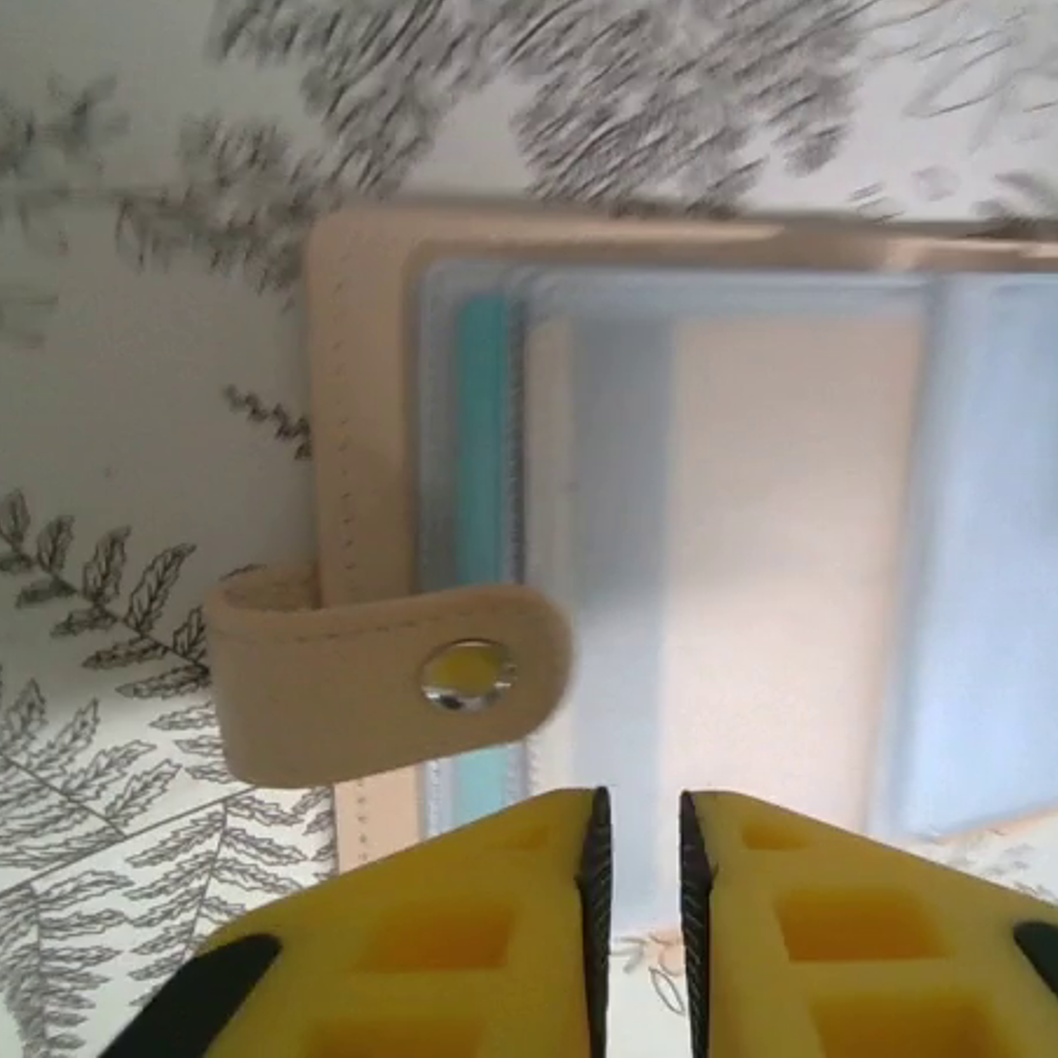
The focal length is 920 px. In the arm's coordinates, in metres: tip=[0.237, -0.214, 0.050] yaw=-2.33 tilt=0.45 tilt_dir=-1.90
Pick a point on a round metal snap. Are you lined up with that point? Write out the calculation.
Round metal snap: at (466, 672)
Going straight down, the gripper lands at: (542, 692)
Offset right in the image ≈ -0.014 m
Offset up in the image ≈ 0.015 m
Image right, in the arm's axes = (cos(yaw), sin(yaw)) = (cos(-2.33), sin(-2.33)) = (-0.688, -0.725)
Image up, in the arm's axes = (-sin(yaw), cos(yaw)) = (0.725, -0.688)
Move = offset right × image right + offset up × image up = -0.014 × (-0.688, -0.725) + 0.015 × (0.725, -0.688) = (0.021, 0.000) m
Target = tip + move = (0.237, -0.214) + (0.021, 0.000) = (0.258, -0.214) m
Distance to move = √(0.021² + 0.000²) = 0.021 m
Lined up (within 0.02 m)? 0.021 ≥ 0.02, so no
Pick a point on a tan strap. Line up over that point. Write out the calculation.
Tan strap: at (321, 701)
Going straight down, the gripper lands at: (542, 692)
Offset right in the image ≈ -0.029 m
Offset up in the image ≈ 0.014 m
Image right, in the arm's axes = (cos(yaw), sin(yaw)) = (cos(-2.33), sin(-2.33)) = (-0.688, -0.725)
Image up, in the arm's axes = (-sin(yaw), cos(yaw)) = (0.725, -0.688)
Move = offset right × image right + offset up × image up = -0.029 × (-0.688, -0.725) + 0.014 × (0.725, -0.688) = (0.030, 0.011) m
Target = tip + move = (0.237, -0.214) + (0.030, 0.011) = (0.267, -0.203) m
Distance to move = √(0.030² + 0.011²) = 0.032 m
Lined up before moving (within 0.02 m)? 0.032 ≥ 0.02, so no
